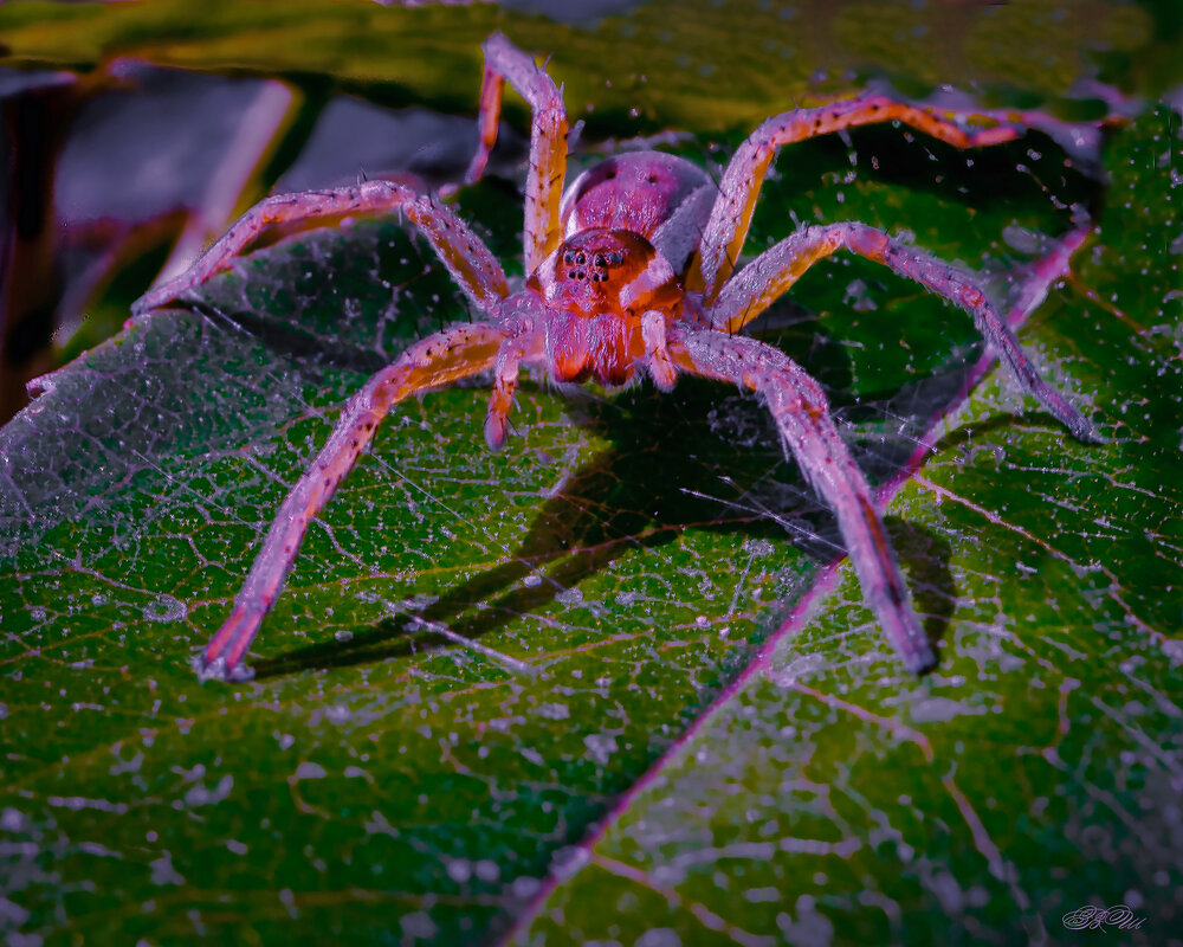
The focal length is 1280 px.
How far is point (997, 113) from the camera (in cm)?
6.0
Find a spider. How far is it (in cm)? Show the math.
Location: (625, 310)
Opposite edges: (135, 310), (980, 289)
Size in pixels = √((980 − 135)² + (310 − 289)²) = 845 px
Physical size ≈ 3.4 cm
Depth = focal length × physical size ÷ size in pixels = 1280 × 3.4 ÷ 845 = 5.2 cm
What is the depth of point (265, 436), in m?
0.05
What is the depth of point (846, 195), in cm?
5.8
